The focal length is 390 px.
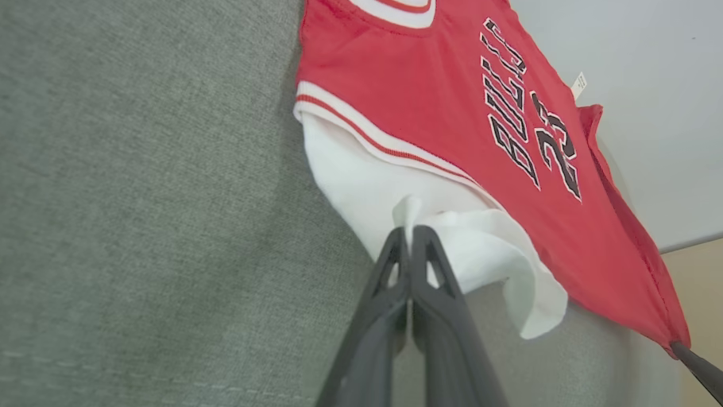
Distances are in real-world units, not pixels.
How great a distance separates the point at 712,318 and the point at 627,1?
107.8 centimetres

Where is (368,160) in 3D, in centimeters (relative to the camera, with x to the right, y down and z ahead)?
(0.4, -2.0, 18.3)

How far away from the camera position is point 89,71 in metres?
0.124

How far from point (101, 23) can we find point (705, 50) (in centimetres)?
93.4

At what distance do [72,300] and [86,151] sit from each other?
0.140 feet

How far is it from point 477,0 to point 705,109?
0.773 meters

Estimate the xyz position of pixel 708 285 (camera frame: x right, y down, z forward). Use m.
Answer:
(1.141, 0.267, 1.114)

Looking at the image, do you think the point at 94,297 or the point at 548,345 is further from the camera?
the point at 548,345

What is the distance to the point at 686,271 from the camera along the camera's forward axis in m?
1.178

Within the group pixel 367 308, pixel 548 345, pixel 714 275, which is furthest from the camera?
pixel 714 275

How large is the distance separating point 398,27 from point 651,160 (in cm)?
97.9

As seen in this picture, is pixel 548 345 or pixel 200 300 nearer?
pixel 200 300

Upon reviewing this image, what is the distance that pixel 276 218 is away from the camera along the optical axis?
15.2 cm

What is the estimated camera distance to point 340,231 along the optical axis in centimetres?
17.0

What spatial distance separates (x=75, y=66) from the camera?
0.122 m

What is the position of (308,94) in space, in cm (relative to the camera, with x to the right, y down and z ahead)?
(-2.1, -4.5, 16.6)

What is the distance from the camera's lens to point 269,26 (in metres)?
0.170

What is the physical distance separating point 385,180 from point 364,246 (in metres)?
0.034

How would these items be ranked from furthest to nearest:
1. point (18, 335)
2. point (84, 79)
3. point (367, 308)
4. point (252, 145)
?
point (252, 145) → point (84, 79) → point (18, 335) → point (367, 308)

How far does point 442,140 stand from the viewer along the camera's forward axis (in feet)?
0.728

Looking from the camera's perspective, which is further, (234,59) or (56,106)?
(234,59)

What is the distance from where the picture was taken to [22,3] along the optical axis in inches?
4.61

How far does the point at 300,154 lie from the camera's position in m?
0.164
